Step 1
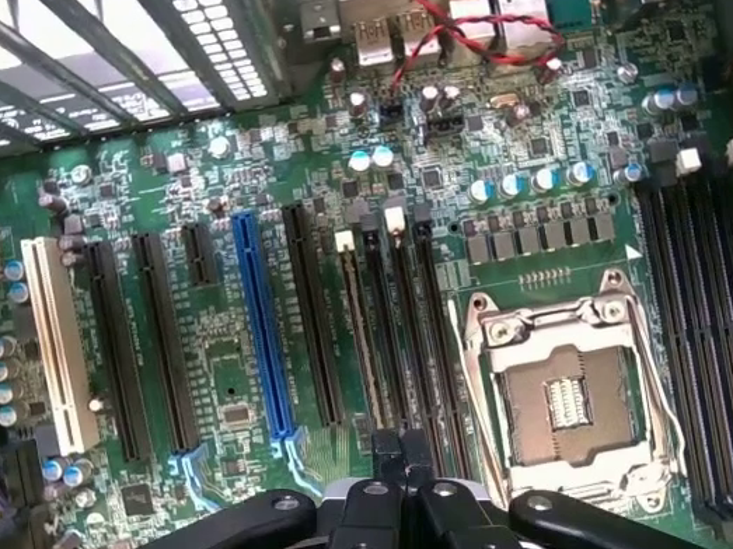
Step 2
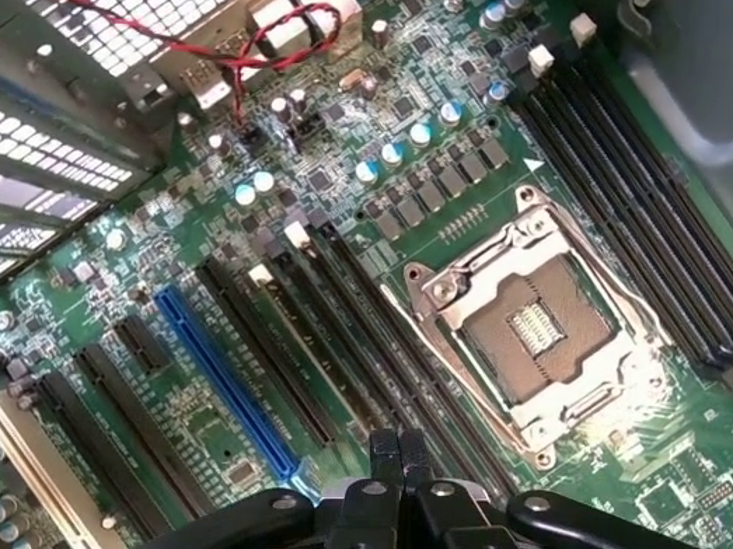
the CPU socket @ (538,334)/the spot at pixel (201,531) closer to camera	The spot at pixel (201,531).
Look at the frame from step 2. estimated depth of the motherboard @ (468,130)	229 mm.
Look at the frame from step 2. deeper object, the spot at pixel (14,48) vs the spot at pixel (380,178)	The spot at pixel (380,178).
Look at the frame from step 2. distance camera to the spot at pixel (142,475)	225 mm.
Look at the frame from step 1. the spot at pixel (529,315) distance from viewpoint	224 mm.
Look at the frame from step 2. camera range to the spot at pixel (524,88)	210 mm.
